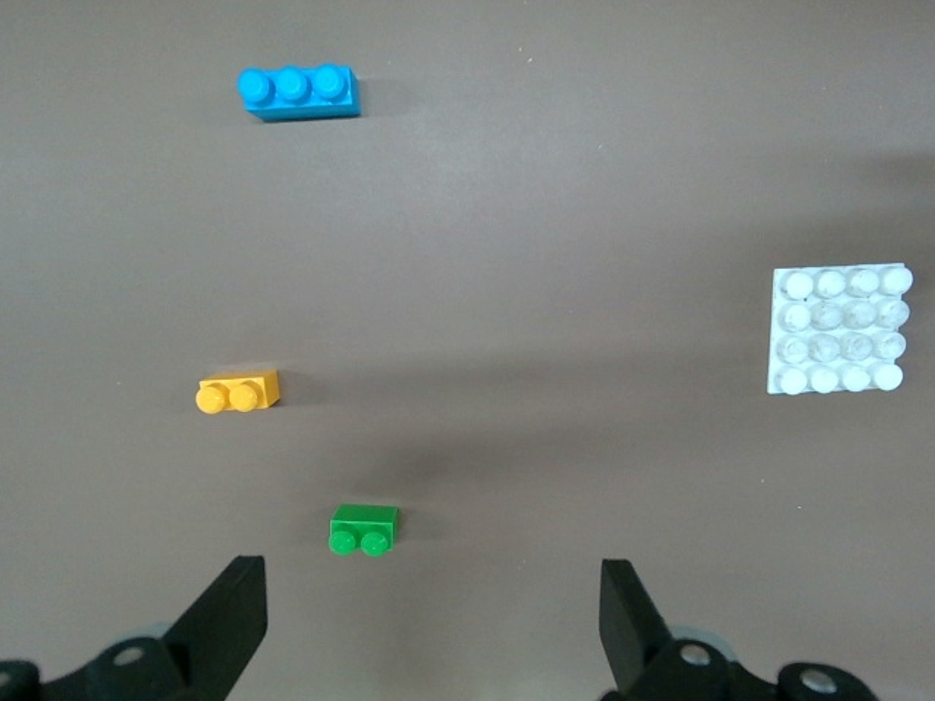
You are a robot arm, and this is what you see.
Input: If the photo were mistakenly rotated 180 degrees and then flipped left-to-right, which side of centre would the yellow block seen at x=237, y=392 be on, left or right? Format: JSON
Output: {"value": "left"}
Input: If the gripper is at the image centre, which way, left or right, must it move in the image to get away from the yellow block seen at x=237, y=392? Format: JSON
Output: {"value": "right"}
Input: In the camera's view, which direction should the gripper travel to get farther from the green two-stud brick seen at x=363, y=530, left or right? Format: JSON
Output: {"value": "right"}
Input: If the gripper slid straight sideways into the green two-stud brick seen at x=363, y=530, which side of the green two-stud brick seen at x=363, y=530, as the camera sees it, would take the hit, right or left? Format: JSON
Output: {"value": "right"}
